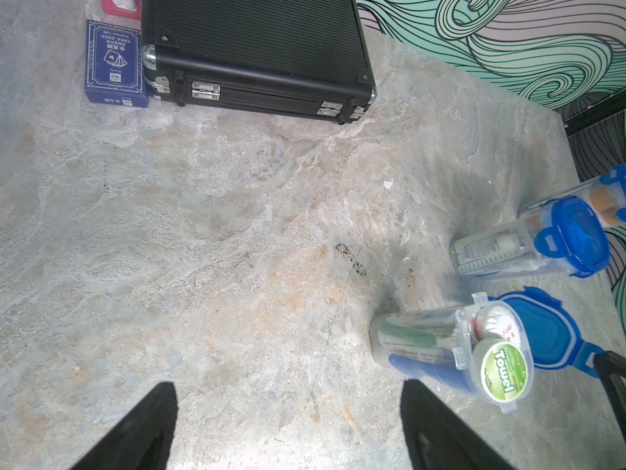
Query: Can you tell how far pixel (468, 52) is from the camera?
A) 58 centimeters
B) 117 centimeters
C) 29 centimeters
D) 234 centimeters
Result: A
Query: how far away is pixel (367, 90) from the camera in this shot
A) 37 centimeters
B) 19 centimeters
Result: A
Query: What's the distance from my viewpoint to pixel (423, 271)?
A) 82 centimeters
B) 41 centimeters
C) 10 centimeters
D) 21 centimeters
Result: B
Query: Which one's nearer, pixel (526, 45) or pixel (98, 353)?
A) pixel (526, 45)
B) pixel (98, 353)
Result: B
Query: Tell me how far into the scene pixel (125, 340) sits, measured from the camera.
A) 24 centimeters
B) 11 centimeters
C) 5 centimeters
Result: A
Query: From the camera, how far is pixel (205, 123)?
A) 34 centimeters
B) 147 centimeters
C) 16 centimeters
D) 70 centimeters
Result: A
